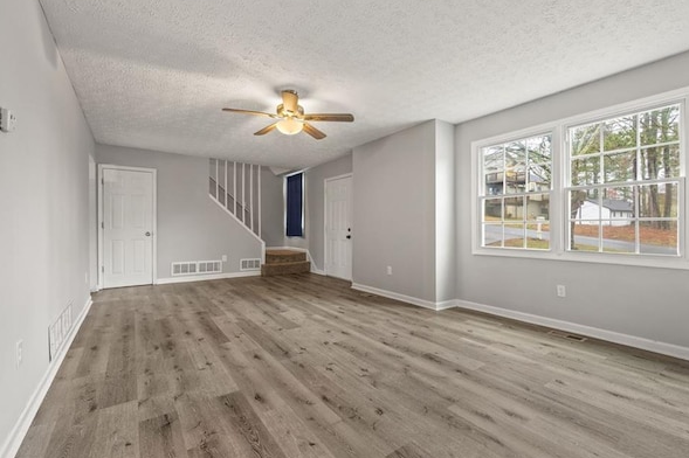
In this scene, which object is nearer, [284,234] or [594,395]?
[594,395]

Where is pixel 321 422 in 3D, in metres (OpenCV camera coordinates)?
(-0.13, 1.06, 1.76)

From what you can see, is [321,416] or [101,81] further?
[101,81]

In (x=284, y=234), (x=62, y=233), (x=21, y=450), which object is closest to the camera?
(x=21, y=450)

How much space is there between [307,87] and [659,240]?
138 inches

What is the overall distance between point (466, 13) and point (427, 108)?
1662 mm

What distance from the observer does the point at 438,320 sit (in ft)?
12.1

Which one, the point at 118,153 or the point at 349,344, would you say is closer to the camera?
the point at 349,344

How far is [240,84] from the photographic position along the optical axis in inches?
125

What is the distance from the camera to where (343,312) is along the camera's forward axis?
4.02m

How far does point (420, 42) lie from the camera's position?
246 cm

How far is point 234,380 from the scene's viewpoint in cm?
224

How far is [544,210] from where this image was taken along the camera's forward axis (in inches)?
141

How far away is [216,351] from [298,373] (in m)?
0.86

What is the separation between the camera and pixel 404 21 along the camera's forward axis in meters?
2.21

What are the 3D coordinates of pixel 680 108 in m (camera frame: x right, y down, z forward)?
(2.79, -1.01, 2.65)

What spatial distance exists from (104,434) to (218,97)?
3081mm

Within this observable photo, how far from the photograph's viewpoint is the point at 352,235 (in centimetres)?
569

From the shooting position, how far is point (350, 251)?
21.0 feet

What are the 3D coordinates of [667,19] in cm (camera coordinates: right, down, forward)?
(220, -143, 217)

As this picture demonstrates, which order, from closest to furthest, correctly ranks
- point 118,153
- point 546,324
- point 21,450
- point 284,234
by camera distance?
point 21,450 → point 546,324 → point 118,153 → point 284,234

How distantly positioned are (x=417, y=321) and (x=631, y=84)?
3.04 m

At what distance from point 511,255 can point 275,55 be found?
329 centimetres
